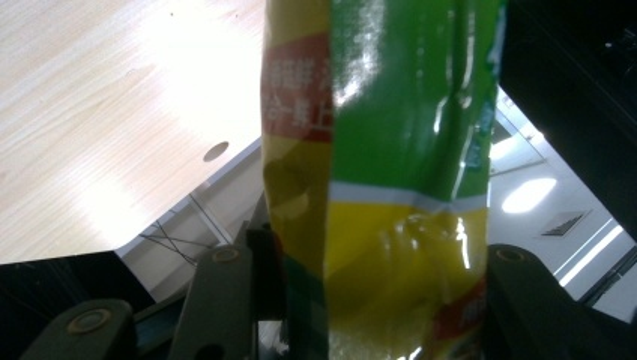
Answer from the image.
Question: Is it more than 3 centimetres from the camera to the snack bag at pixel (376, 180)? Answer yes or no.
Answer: yes

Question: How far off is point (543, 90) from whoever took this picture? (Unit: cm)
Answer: 124.9

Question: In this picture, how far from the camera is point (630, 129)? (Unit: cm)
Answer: 110.6

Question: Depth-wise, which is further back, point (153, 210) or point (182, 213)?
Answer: point (182, 213)

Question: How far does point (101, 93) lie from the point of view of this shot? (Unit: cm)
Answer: 29.3

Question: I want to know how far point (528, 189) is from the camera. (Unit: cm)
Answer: 292.2

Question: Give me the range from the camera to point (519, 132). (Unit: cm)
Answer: 284.6

